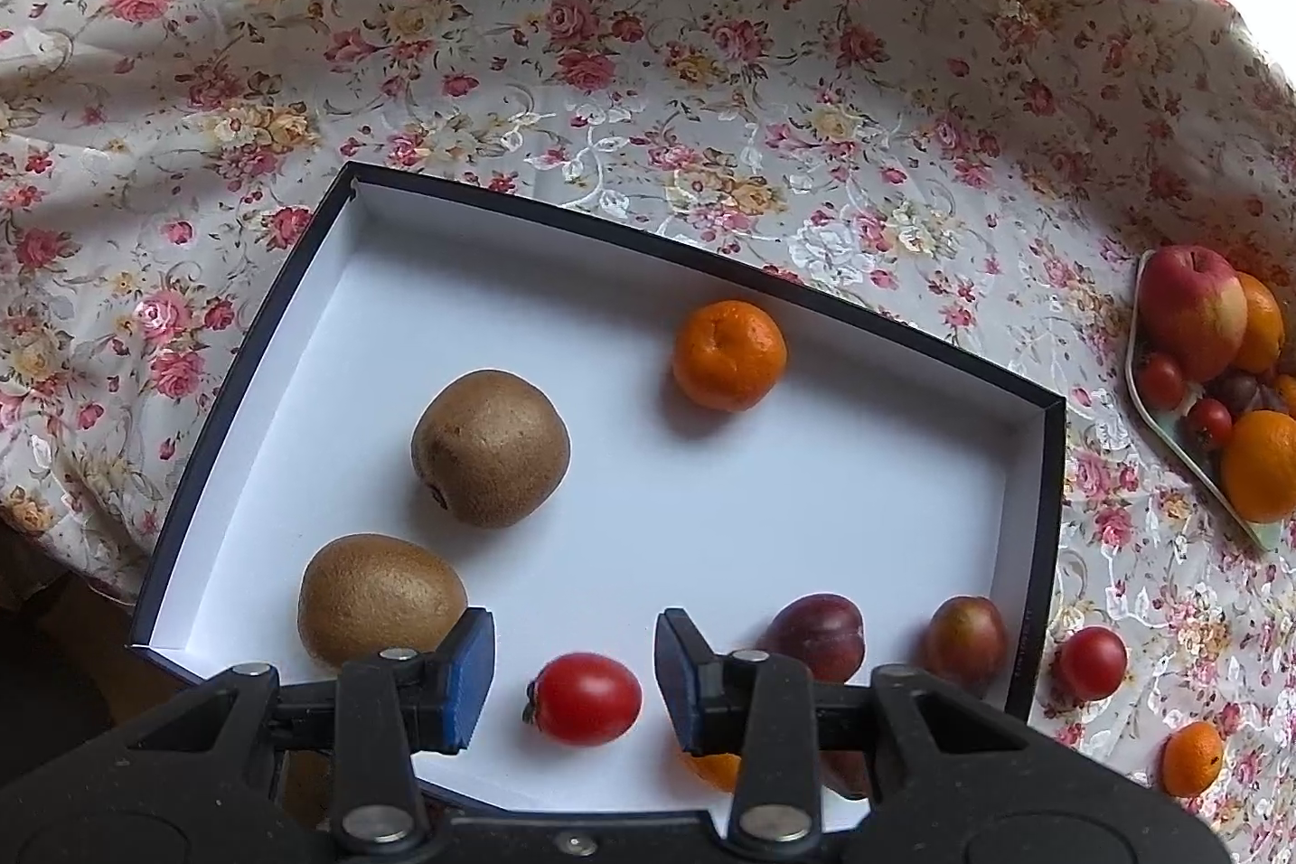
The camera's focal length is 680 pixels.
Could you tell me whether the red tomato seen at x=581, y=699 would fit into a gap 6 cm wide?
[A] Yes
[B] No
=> A
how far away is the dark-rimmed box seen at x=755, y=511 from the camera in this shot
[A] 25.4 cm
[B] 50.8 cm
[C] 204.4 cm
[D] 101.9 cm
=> A
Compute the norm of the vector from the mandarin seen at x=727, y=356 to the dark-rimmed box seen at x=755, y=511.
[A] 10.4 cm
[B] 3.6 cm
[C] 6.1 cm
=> C
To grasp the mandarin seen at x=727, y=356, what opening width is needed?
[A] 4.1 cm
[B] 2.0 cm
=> A
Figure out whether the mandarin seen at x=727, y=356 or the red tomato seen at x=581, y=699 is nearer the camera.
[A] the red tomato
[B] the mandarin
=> A
